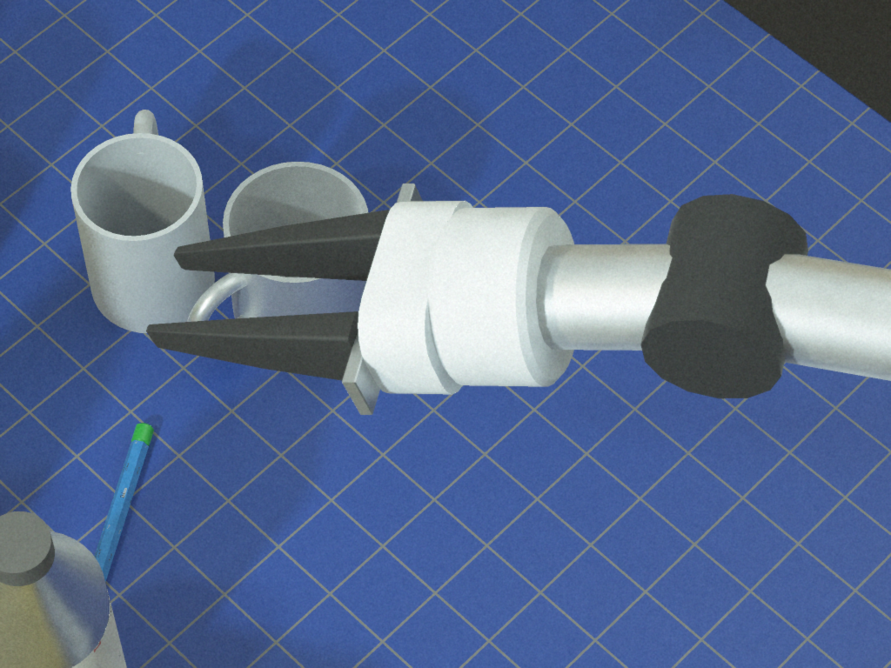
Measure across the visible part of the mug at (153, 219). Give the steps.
Real span ≈ 6.6 cm
Edge pixels: (79, 235), (205, 208)
Span in pixels = √((205 − 79)² + (235 − 208)²) = 129 px
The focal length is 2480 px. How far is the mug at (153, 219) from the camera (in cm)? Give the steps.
Depth = focal length × real span / span in pixels = 2480 × 6.6 / 129 = 126.9 cm
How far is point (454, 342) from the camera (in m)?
0.97
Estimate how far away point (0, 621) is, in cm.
109.7
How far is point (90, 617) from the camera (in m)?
1.11
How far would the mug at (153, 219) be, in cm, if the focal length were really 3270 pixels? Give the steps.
Depth = focal length × real span / span in pixels = 3270 × 6.6 / 129 = 167.3 cm
